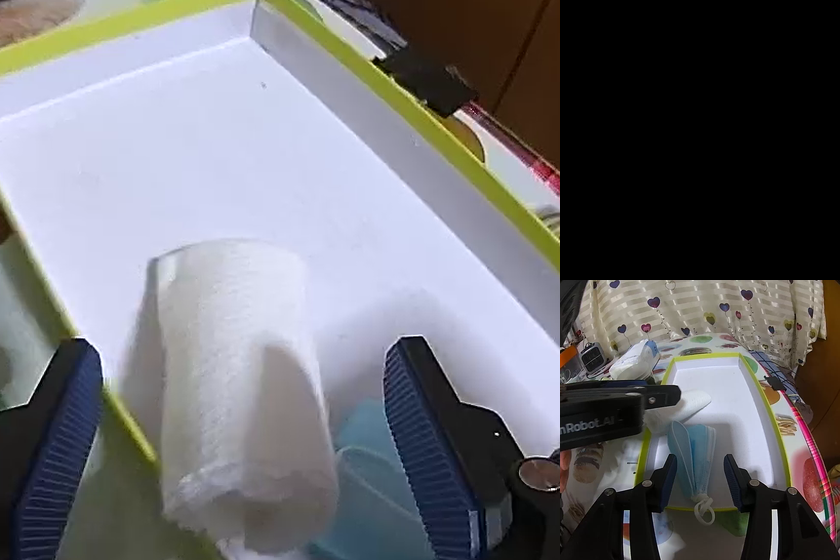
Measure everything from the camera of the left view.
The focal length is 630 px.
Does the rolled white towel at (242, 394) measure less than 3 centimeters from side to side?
no
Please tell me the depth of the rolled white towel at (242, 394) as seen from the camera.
14.5 centimeters
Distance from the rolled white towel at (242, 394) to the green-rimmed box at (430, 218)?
13.1 centimeters
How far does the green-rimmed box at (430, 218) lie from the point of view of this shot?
24.5 centimeters
